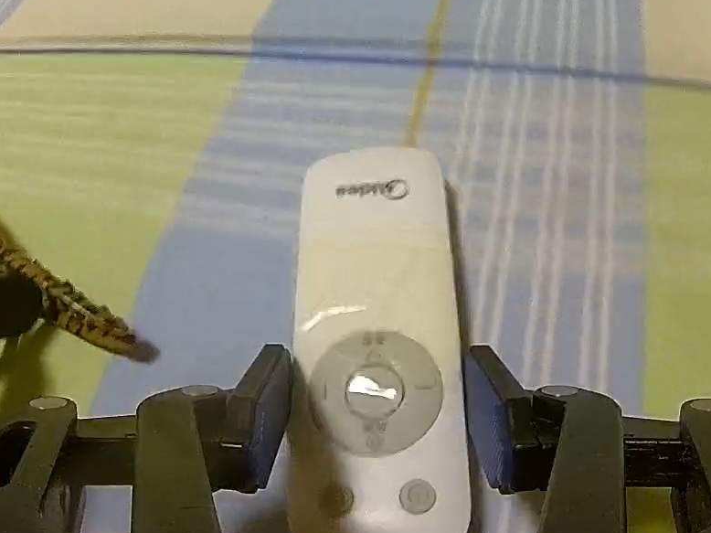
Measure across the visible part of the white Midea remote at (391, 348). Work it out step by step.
Actual size ≈ 3.8 cm
Edge pixels: (291, 348), (464, 348)
Size in pixels = 464 − 291 = 173 px
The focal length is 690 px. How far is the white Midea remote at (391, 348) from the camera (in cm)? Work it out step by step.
Depth = focal length × actual size ÷ size in pixels = 690 × 3.8 ÷ 173 = 15.2 cm
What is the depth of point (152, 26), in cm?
27.4
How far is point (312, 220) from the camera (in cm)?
17.9
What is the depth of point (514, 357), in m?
0.171
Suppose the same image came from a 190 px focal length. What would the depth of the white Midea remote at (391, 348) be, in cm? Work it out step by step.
Depth = focal length × actual size ÷ size in pixels = 190 × 3.8 ÷ 173 = 4.2 cm
